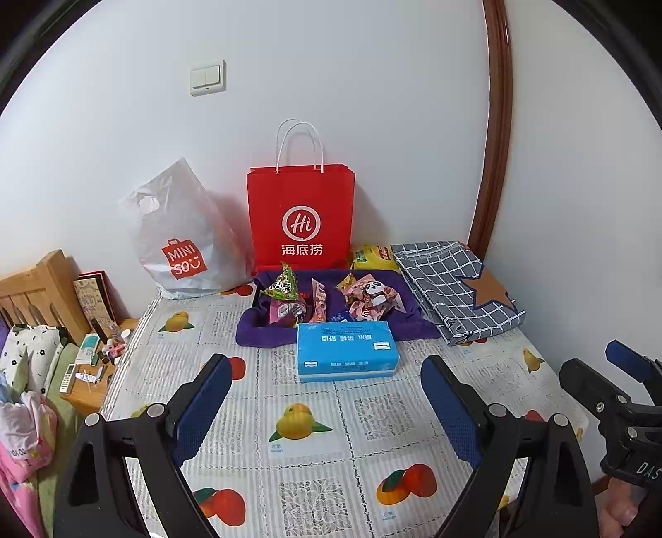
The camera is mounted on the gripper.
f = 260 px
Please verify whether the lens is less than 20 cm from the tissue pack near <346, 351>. no
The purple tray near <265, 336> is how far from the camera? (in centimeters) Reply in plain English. The distance between the lens and the purple tray near <265, 336> is 43.4 cm.
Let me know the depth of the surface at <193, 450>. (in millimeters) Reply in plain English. In this image, the depth of the surface at <193, 450> is roughly 66 mm.
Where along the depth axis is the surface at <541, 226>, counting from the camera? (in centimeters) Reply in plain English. The range from the camera to the surface at <541, 226> is 48.3 cm.
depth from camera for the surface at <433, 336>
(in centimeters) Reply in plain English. The surface at <433, 336> lies at roughly 47.2 cm from the camera.
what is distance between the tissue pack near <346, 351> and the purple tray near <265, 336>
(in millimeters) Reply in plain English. From the tissue pack near <346, 351> to the purple tray near <265, 336> it is 152 mm.
